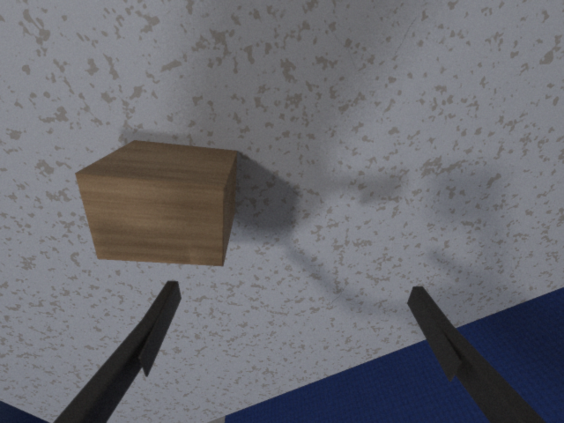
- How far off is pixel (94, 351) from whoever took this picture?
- 27.1 cm
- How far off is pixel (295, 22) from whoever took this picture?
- 14.7 cm
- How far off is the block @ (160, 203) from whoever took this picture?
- 12.7 cm
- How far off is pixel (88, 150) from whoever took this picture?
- 17.5 cm
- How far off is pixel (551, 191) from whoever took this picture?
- 20.8 cm
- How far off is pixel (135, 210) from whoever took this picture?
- 12.8 cm
